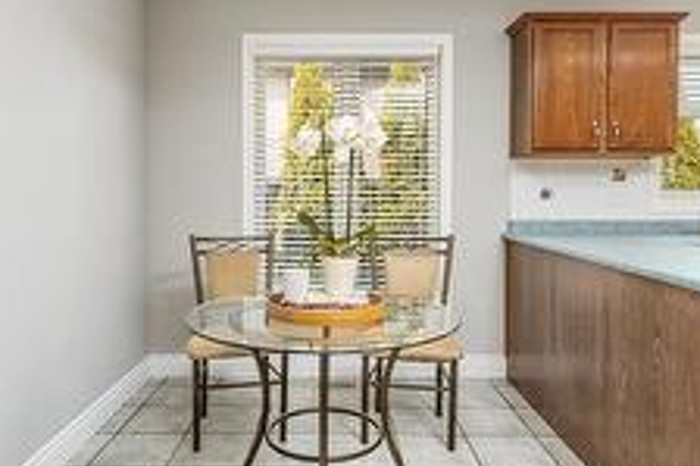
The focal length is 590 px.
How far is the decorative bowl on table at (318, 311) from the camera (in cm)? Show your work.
Edges: (267, 312), (384, 314)
Real span: about 38.3 cm
Apparent span = sqrt((384 - 267)^2 + (314 - 312)^2) = 117 px
Depth = focal length * real span / apparent span = 590 * 38.3 / 117 = 193.1 cm
